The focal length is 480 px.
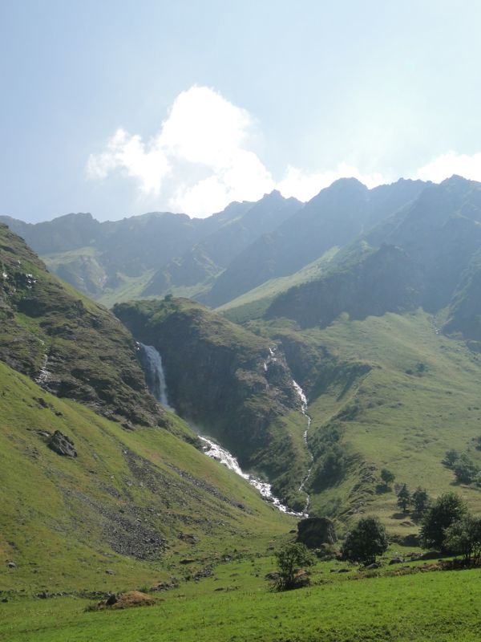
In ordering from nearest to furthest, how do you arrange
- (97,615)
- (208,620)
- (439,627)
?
(439,627), (208,620), (97,615)

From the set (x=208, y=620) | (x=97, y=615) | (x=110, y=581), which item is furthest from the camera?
(x=110, y=581)

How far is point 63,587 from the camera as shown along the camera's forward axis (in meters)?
68.2

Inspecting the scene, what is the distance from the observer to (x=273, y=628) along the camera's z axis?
3853cm

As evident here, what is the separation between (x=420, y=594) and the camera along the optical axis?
138 ft

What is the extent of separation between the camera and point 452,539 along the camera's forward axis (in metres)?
58.6

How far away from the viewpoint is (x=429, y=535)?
7606cm

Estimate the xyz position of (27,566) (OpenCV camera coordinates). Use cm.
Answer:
(-3195, 3676, 7162)

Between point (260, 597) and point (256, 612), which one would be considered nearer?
point (256, 612)

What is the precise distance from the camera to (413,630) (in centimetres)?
3559

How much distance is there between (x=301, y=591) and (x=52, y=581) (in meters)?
38.7

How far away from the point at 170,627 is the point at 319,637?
45.7 feet

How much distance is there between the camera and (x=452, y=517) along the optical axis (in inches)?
2977

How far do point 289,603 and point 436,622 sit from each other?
14500 millimetres

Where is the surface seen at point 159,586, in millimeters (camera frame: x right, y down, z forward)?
(-11978, 39003, 70250)

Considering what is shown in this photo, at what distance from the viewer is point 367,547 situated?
76.6 m

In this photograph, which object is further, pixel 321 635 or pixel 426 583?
pixel 426 583

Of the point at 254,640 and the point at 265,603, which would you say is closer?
the point at 254,640

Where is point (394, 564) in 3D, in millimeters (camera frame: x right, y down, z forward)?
(20757, 32725, 64188)

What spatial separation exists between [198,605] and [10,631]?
18920mm

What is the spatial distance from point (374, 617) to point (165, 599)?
101 feet

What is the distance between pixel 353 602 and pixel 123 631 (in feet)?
68.4

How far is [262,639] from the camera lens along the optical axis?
37062 millimetres
